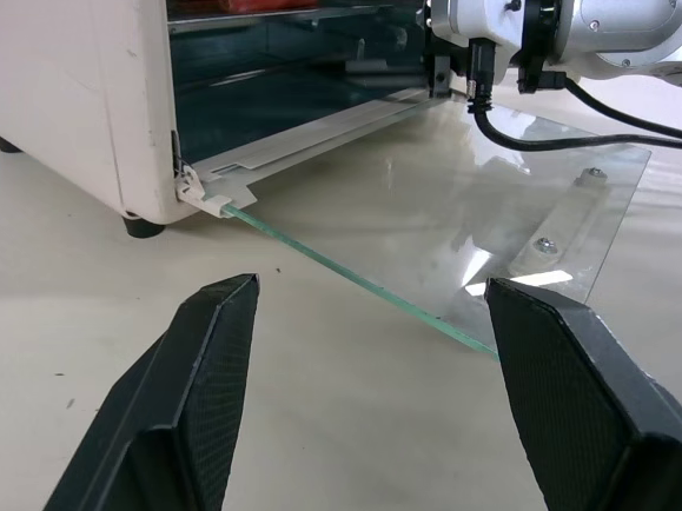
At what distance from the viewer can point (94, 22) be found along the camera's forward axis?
165mm

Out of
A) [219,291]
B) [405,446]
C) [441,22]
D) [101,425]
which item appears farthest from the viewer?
[441,22]

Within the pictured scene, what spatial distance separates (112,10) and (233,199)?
7.8 cm

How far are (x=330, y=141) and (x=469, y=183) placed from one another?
102 mm

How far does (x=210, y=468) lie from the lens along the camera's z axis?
69 mm

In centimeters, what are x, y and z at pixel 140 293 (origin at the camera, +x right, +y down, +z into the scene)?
(-8.4, 1.6, 19.3)

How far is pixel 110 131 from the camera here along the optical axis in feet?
0.618

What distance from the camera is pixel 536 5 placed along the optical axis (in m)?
0.225

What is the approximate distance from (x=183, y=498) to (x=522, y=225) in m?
0.236

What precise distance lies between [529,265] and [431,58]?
0.490 ft

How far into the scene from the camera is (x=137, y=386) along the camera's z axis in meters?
0.064

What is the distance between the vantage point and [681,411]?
0.197 feet

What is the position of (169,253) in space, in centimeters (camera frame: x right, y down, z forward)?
(-7.9, -0.1, 21.4)

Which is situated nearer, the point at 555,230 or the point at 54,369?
the point at 54,369

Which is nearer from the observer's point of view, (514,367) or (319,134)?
(514,367)

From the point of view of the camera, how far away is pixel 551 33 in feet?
0.764

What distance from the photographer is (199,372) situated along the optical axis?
65 millimetres

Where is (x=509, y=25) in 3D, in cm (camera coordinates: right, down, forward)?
(7.9, -10.8, 21.7)

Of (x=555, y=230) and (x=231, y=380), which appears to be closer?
(x=231, y=380)

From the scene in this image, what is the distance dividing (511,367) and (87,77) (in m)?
0.185

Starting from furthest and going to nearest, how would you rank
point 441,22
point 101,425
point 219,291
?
1. point 441,22
2. point 219,291
3. point 101,425

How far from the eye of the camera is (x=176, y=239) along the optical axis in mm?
223

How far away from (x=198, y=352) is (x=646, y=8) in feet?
0.863
